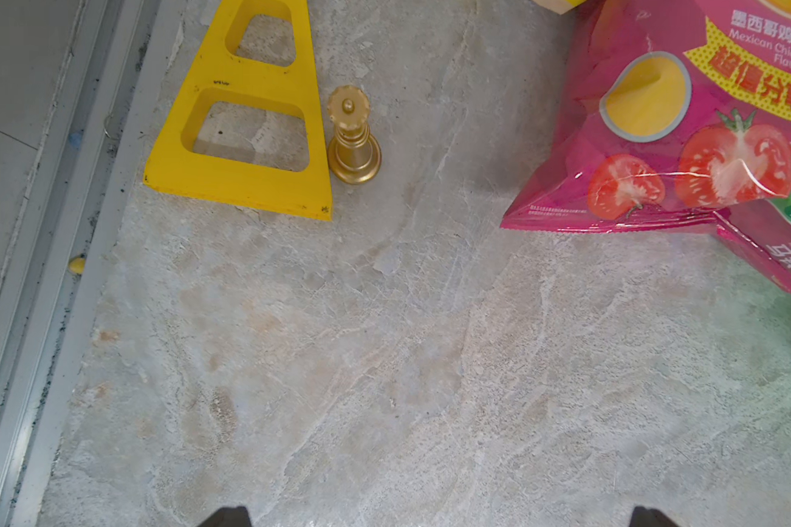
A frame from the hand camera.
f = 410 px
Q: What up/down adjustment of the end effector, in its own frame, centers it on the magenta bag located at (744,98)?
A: Target offset 7.7 centimeters up.
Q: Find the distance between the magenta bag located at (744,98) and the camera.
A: The depth is 18.8 centimeters.
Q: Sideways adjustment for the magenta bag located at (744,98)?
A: About 14.0 centimeters to the right.
